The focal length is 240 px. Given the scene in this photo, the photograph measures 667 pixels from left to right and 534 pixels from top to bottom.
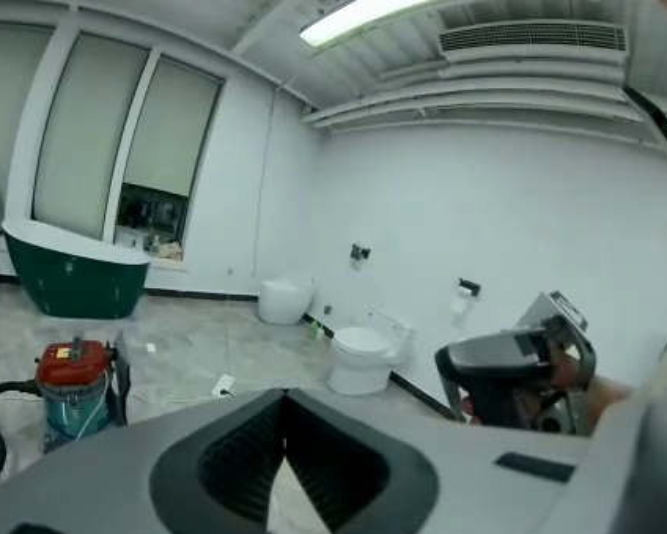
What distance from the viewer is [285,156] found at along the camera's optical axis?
111.73 inches

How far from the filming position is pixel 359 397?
1.746 meters

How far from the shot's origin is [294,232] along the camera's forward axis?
126.75 inches

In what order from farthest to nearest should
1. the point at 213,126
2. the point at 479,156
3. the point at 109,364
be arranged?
1. the point at 213,126
2. the point at 479,156
3. the point at 109,364

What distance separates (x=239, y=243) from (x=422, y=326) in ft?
7.149

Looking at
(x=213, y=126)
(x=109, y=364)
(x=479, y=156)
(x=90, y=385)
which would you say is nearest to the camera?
(x=90, y=385)

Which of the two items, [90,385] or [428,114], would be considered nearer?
[90,385]

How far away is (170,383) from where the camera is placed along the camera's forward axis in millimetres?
1124

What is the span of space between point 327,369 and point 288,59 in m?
3.189

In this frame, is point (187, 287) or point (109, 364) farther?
point (187, 287)

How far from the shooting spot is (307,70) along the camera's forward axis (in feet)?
7.448

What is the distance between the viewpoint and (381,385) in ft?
6.403

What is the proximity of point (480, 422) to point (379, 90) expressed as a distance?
9.895 feet

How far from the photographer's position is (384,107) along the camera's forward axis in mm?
2225

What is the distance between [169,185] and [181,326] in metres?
1.550

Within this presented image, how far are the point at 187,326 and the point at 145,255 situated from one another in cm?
77.8

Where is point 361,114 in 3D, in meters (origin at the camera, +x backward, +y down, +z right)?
(-2.409, -1.660, 0.358)

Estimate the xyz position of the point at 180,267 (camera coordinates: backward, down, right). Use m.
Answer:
(-2.246, -0.011, -1.668)

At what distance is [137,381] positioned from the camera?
0.996 m

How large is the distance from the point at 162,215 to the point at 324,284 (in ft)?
6.751

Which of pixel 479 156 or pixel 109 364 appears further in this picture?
pixel 479 156

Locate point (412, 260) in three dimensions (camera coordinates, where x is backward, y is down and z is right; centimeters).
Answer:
(-225.1, -6.0, 74.4)

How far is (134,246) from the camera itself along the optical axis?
1.976 meters
